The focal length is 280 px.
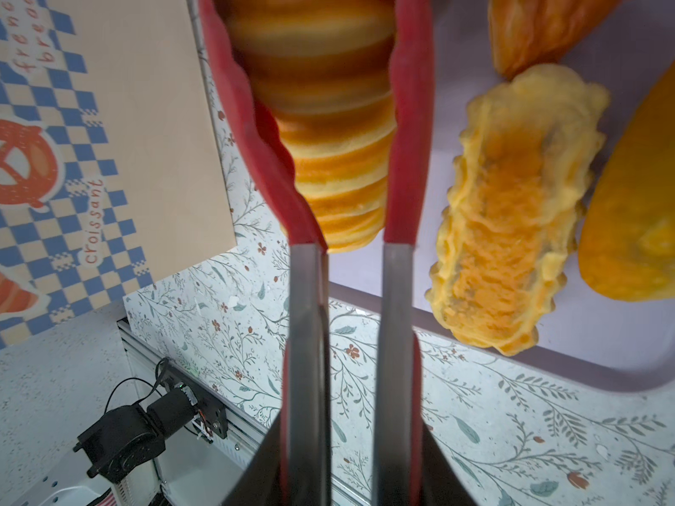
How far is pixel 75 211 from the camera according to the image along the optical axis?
0.229 meters

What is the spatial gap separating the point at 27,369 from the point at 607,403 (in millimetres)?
908

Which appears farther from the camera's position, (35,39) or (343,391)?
(343,391)

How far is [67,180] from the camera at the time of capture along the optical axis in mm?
222

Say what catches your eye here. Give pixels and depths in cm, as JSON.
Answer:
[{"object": "braided pastry", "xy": [513, 210], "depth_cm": 13.6}, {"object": "smooth loaf", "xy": [670, 175], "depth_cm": 9.8}]

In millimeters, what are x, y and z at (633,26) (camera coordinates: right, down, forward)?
(139, -100, 124)

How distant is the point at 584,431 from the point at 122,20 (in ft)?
1.439

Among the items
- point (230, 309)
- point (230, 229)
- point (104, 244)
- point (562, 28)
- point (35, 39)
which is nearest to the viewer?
point (562, 28)

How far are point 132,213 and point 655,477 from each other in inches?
16.63

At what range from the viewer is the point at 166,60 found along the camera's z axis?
0.252 m

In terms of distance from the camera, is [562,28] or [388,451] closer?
[388,451]

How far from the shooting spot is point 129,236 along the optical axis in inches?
10.28

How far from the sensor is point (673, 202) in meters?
0.099

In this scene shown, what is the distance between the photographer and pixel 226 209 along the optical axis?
0.331 meters

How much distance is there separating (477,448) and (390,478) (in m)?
0.232

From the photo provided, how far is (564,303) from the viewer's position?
0.170 metres

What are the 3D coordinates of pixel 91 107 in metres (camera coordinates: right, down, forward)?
(-0.188, -0.104, 0.222)

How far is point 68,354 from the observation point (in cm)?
64.9
